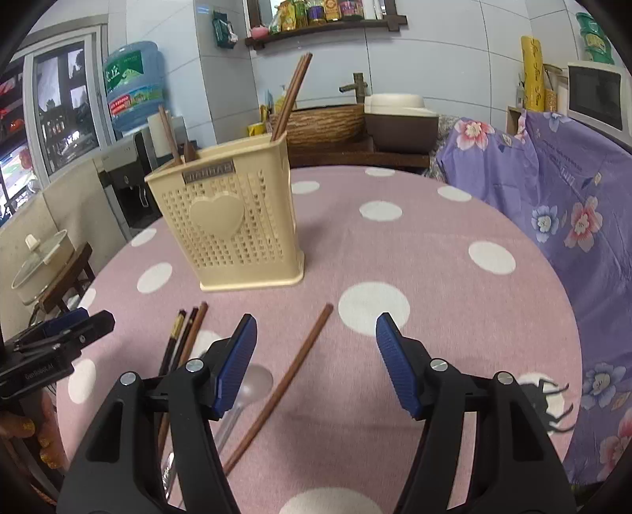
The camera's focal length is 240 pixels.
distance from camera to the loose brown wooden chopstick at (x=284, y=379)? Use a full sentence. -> Measured from the camera, the loose brown wooden chopstick at (x=284, y=379) is 17.7 cm away.
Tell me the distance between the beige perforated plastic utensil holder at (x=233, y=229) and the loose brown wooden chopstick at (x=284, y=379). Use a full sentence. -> The loose brown wooden chopstick at (x=284, y=379) lies at a distance from the beige perforated plastic utensil holder at (x=233, y=229) of about 14.5 cm.
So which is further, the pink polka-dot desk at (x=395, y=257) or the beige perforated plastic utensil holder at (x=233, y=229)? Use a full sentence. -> In this photo, of the pink polka-dot desk at (x=395, y=257) and the beige perforated plastic utensil holder at (x=233, y=229), the more distant one is the pink polka-dot desk.
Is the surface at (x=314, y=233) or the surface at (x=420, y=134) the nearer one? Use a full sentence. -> Measured from the camera, the closer of the surface at (x=314, y=233) and the surface at (x=420, y=134) is the surface at (x=314, y=233).
